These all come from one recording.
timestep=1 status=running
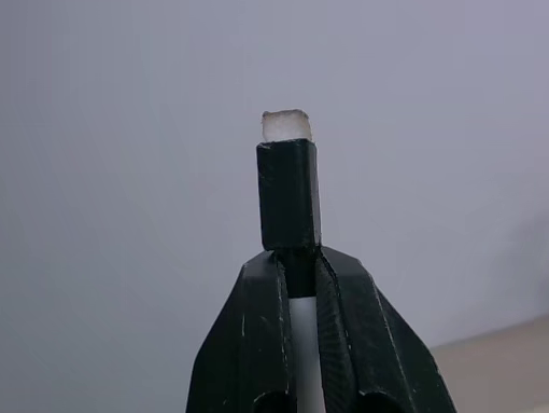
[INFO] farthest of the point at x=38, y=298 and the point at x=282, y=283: The point at x=38, y=298.
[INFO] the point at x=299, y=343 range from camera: 8.7 centimeters.
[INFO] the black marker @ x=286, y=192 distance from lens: 9.4 centimeters.
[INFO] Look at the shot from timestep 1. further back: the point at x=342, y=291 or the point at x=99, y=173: The point at x=99, y=173.
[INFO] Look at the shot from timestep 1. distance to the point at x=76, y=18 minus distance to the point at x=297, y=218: 64.6 centimeters.
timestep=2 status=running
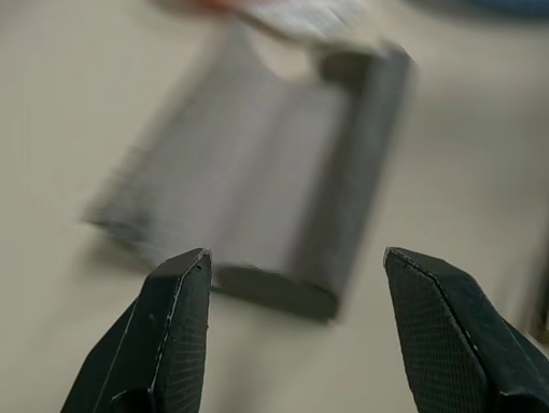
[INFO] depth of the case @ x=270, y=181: 23.1 centimeters.
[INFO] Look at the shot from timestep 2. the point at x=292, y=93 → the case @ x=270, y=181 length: 7.3 centimeters.
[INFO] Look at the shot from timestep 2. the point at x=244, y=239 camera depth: 20.9 centimeters.
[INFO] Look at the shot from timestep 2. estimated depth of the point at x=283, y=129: 25.4 centimeters.
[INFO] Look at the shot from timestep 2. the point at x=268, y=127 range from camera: 25.7 centimeters.
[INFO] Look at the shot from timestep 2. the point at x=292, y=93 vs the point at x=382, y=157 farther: The point at x=292, y=93.
